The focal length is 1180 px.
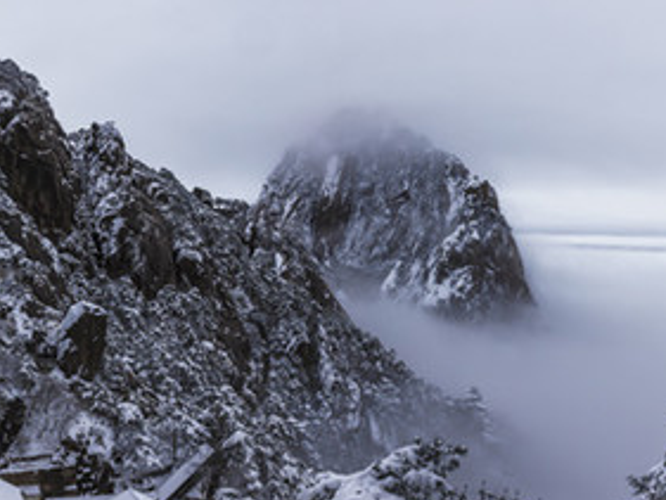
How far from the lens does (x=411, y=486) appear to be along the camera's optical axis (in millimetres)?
12098

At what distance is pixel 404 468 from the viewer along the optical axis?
39.8ft

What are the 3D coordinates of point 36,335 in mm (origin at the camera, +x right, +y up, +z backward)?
(-19342, -5508, -75185)

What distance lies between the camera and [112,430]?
238 ft

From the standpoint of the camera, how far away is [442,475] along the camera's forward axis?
1228 cm

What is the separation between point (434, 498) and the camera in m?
12.1

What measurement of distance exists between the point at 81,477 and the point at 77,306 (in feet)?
41.2

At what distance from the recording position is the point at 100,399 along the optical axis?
74.2m

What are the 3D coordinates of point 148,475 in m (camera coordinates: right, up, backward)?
(-11.37, -13.59, -70.80)

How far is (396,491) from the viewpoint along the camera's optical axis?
479 inches

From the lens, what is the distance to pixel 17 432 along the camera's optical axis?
228 ft

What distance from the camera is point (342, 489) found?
12130mm

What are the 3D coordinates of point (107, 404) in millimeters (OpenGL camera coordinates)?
(-14505, -9776, -74244)
